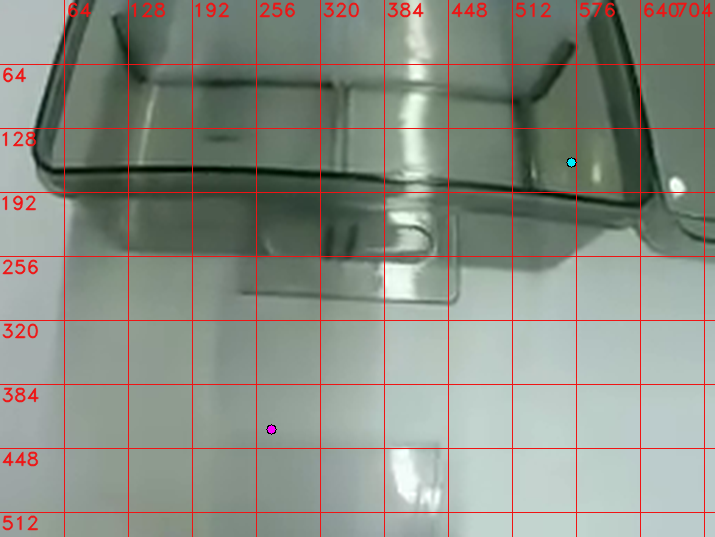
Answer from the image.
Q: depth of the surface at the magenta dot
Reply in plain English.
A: Its depth is about 12.7 centimetres.
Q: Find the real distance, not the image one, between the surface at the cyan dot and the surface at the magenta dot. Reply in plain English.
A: approx 9.2 centimetres
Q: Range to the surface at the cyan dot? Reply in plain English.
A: I'd estimate 12.9 centimetres.
